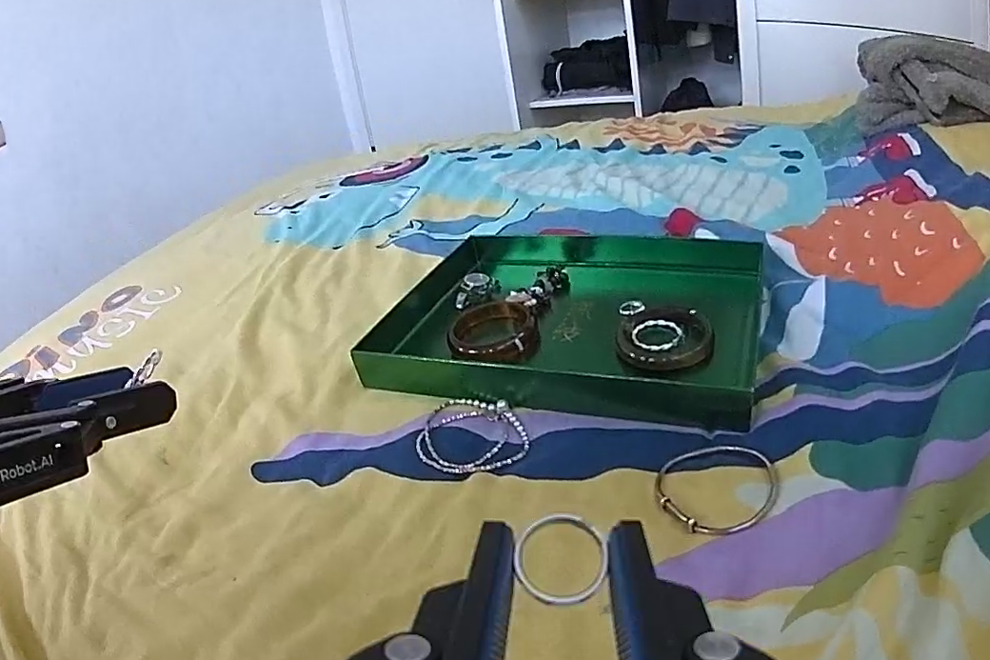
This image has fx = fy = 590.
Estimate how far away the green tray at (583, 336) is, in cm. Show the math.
True size ≈ 30.9 cm
Edge pixels: (389, 311), (758, 337)
Size in pixels = sqrt((758 - 389)^2 + (337 - 311)^2) = 370 px
Depth = focal length * true size / size in pixels = 590 * 30.9 / 370 = 49.3 cm
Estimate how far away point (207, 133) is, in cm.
183.6
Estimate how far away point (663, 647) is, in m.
0.082
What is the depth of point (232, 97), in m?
1.897
